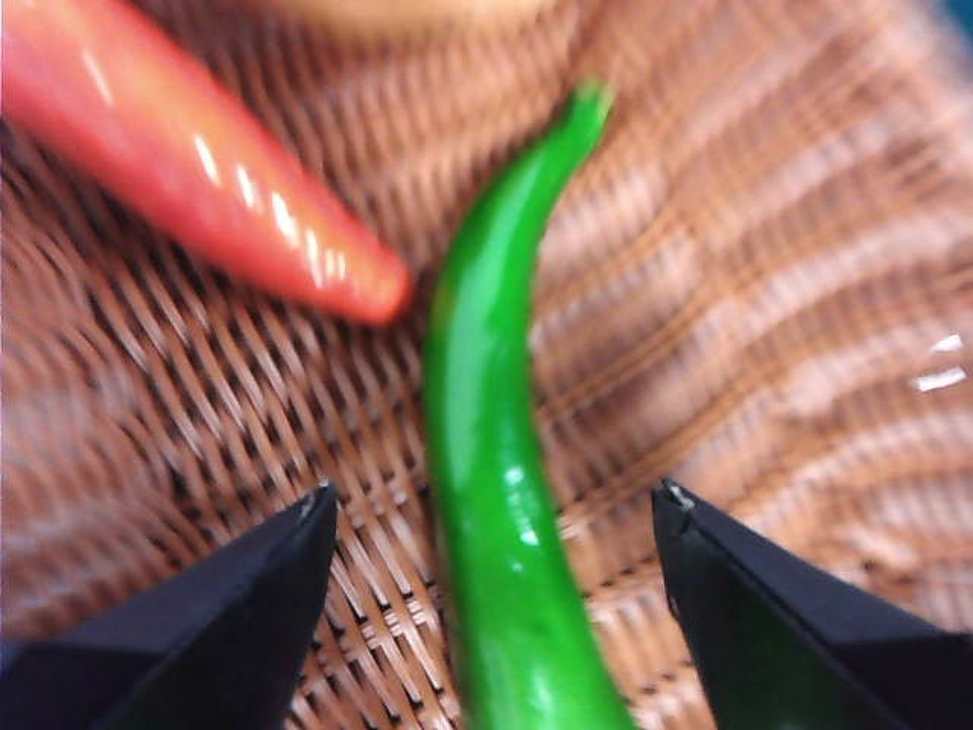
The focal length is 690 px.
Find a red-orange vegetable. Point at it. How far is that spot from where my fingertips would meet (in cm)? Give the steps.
Where the fingertips would meet: at (497, 505), depth ≈ 13.3 cm
Red-orange vegetable: at (199, 169), depth ≈ 13.0 cm
Ahead = object depth − fingertip depth = 13.0 − 13.3 = -0.3 cm
Right of the fingertips ≈ -5.6 cm
Down from the fingertips ≈ -6.4 cm
Straight-line distance = √(ahead² + right² + down²) = √((-0.3)² + (-5.6)² + (-6.4)²) = 8.5 cm
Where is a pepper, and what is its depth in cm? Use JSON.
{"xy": [494, 458], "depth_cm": 14.3}
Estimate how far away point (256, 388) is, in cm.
15.8
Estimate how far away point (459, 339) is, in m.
0.149
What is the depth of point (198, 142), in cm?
13.0
